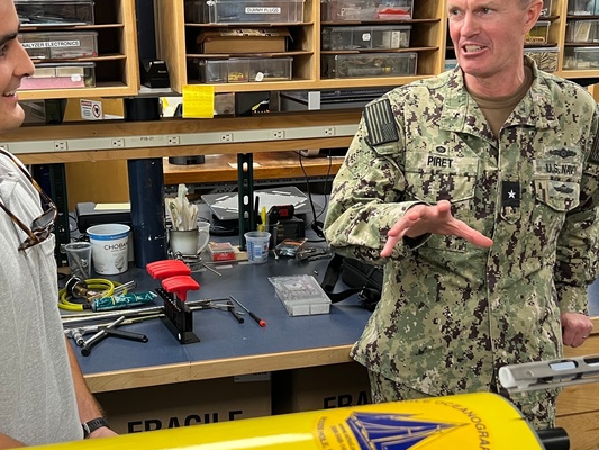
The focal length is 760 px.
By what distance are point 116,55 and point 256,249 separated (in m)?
0.78

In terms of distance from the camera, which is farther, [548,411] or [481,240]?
[548,411]

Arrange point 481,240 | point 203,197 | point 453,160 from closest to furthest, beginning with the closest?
point 481,240
point 453,160
point 203,197

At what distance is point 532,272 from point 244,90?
0.96 m

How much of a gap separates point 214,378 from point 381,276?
56 cm

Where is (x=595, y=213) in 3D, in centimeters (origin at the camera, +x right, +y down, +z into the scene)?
(69, -3, 184)

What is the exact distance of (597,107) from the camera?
5.98 feet

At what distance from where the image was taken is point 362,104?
2.58 m

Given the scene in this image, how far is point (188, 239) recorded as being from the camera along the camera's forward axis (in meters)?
2.54

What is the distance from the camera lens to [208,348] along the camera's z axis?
6.30ft

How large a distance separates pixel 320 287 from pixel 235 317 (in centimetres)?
30

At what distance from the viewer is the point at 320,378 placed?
7.25ft

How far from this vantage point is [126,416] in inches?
82.0

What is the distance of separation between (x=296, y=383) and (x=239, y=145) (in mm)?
736

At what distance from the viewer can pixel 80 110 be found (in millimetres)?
2623

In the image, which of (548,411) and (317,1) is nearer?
(548,411)

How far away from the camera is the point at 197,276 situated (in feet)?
7.94

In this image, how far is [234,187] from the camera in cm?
418

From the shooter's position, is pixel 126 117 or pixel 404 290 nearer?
pixel 404 290

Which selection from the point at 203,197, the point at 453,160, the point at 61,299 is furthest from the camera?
the point at 203,197

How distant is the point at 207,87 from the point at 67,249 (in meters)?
0.67

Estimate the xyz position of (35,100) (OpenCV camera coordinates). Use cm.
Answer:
(-78, -36, 221)

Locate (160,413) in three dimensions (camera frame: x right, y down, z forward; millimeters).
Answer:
(-392, 530, 2108)
